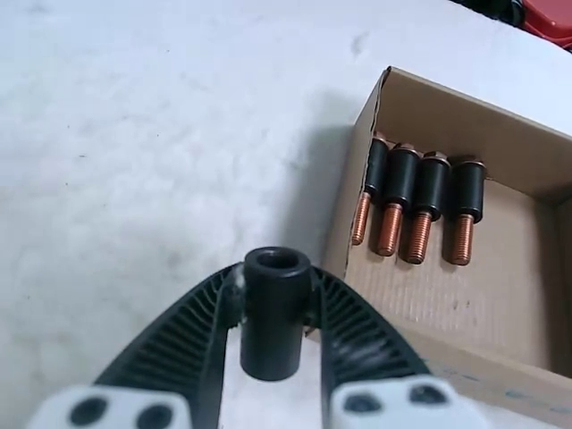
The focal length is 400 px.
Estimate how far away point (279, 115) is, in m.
0.257
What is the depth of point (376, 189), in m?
0.238
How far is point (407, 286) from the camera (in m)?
0.217
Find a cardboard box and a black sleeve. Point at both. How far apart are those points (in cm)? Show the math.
Cardboard box: at (465, 116), depth: about 23.4 cm
Black sleeve: at (273, 314), depth: about 12.4 cm
Offset in the image plane: about 13.7 cm
Depth offset = 23.4 - 12.4 = 11.0 cm
Total distance = sqrt(offset in the image plane^2 + depth offset^2) = sqrt(13.7^2 + 11.0^2) = 17.6 cm
